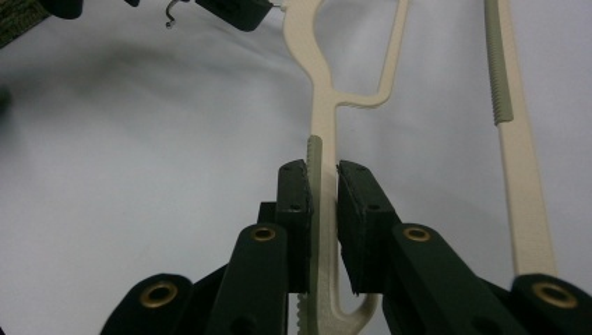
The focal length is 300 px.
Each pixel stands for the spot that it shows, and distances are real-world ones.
[INFO] the spot at pixel x=175, y=265 distance from the spot at pixel x=541, y=39: 0.256 m.
[INFO] farther from viewpoint the spot at pixel x=541, y=39 vs the spot at pixel x=31, y=17: The spot at pixel x=31, y=17.
[INFO] camera-to-spot at pixel x=175, y=265 distance: 0.155 m.
[INFO] depth of the spot at pixel x=123, y=123: 0.204 m.
